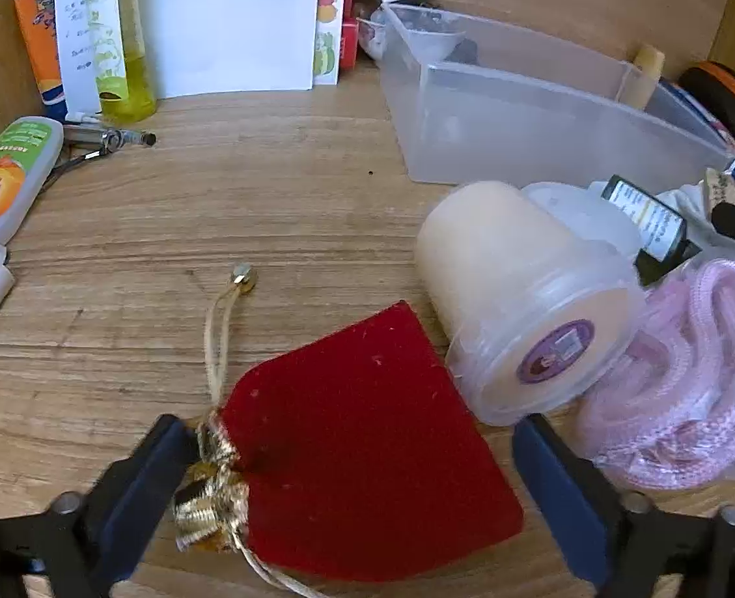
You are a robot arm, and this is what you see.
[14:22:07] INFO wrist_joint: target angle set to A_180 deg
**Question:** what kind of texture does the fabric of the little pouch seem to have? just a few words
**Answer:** soft and velvety

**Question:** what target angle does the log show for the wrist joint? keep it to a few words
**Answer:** A_180 deg

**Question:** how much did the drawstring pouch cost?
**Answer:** can't tell from the photo

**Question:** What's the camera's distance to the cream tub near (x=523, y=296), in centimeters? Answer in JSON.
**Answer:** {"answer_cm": 9.5}

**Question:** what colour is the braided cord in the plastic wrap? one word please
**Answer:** pink

